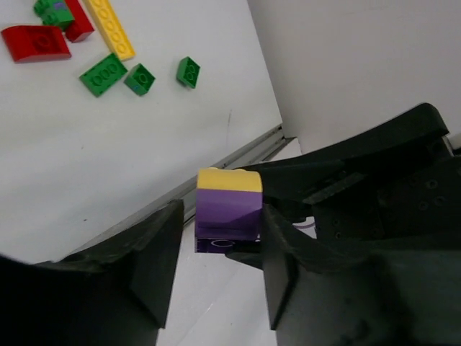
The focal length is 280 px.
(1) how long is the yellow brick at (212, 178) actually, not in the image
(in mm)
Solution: 32 mm
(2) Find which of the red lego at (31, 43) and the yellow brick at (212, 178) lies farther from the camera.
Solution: The red lego
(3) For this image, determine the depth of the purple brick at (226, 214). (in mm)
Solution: 142 mm
